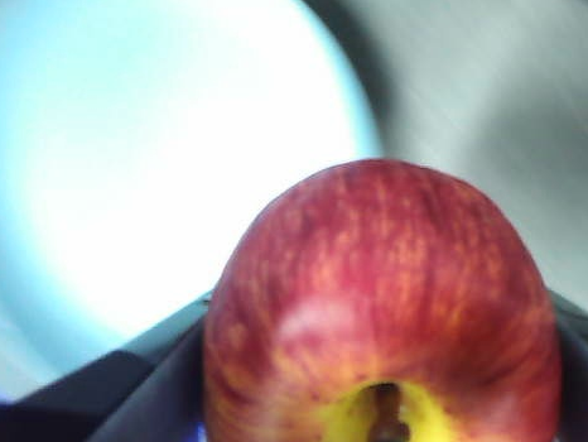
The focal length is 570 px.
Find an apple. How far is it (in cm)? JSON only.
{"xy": [384, 328], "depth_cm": 8.3}
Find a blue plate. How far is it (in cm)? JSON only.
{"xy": [143, 126], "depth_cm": 26.2}
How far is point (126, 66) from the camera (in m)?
0.261
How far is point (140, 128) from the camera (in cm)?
26.2
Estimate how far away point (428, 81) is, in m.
0.233
